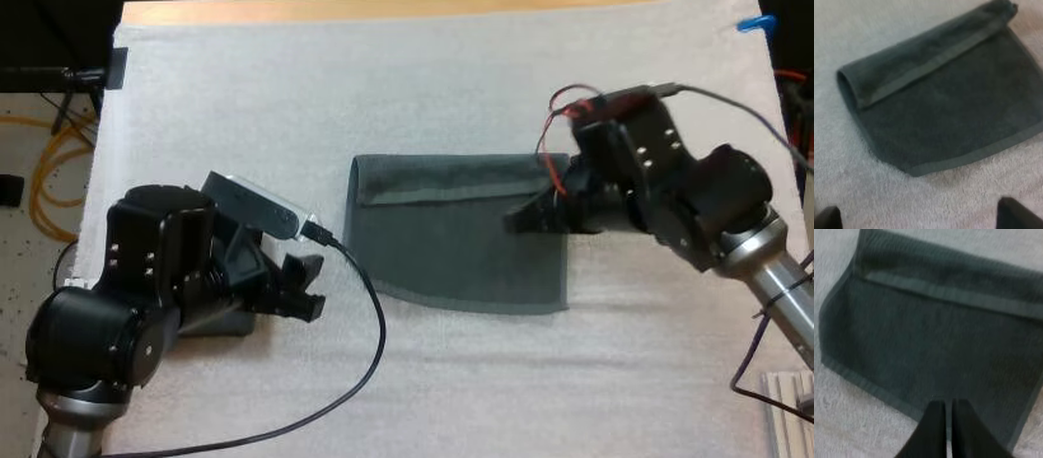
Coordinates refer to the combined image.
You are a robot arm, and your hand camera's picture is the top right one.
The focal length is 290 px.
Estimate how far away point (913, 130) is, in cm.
35.6
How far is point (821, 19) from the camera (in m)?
0.40
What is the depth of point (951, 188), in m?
0.34
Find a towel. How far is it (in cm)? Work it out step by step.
Location: (948, 105)
Endpoints: (864, 134), (1033, 59)
Apparent size = sqrt((1033 - 864)^2 + (134 - 59)^2) = 185 px
Real size ≈ 25.3 cm
Depth = focal length * real size / apparent size = 290 * 25.3 / 185 = 39.7 cm
